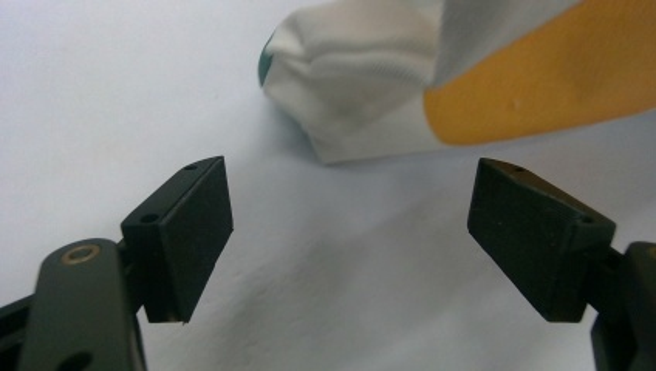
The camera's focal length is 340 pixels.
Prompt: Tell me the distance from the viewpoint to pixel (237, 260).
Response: approx. 13.6 cm

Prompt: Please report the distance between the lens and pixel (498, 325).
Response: approx. 12.6 cm

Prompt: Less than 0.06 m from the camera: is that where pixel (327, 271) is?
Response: no

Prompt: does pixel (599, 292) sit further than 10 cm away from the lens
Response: no

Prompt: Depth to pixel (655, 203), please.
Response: approx. 15.6 cm

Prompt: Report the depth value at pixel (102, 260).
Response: approx. 6.6 cm

